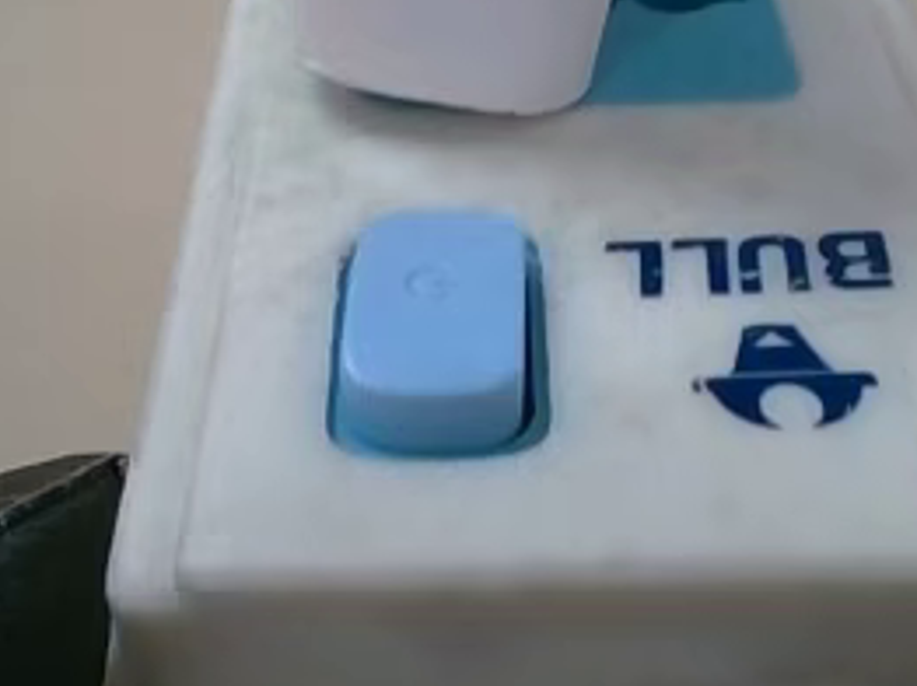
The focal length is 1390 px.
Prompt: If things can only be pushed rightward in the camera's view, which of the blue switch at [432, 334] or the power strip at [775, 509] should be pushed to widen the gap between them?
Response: The power strip.

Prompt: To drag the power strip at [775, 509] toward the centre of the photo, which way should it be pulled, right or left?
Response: Left.

